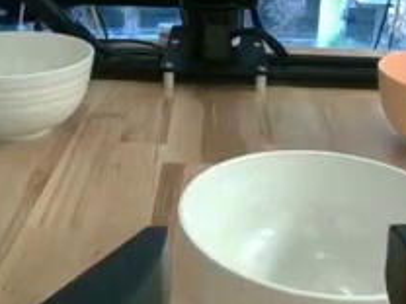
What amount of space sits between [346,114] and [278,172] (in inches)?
12.34

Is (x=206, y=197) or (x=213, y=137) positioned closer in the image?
(x=206, y=197)

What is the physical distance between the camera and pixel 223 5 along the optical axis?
2.386ft

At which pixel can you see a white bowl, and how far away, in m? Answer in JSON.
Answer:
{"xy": [322, 250], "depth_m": 0.385}

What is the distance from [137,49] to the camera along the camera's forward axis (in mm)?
802

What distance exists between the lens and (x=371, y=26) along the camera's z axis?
328.3 centimetres

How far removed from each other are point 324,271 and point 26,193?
0.24 meters

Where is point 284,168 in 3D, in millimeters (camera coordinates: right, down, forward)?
(50, 10, 392)

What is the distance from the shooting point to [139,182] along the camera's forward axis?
0.52 m

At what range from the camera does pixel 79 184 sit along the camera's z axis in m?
0.52

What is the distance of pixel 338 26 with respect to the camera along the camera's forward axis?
3.28m

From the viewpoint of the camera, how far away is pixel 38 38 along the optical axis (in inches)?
25.41

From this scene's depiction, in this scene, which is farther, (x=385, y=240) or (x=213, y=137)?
(x=213, y=137)

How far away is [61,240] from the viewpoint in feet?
1.44

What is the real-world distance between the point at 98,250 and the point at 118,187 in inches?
3.60

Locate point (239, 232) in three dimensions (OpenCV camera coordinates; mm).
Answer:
(22, 48, 378)

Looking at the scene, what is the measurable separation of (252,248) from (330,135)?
0.27 m
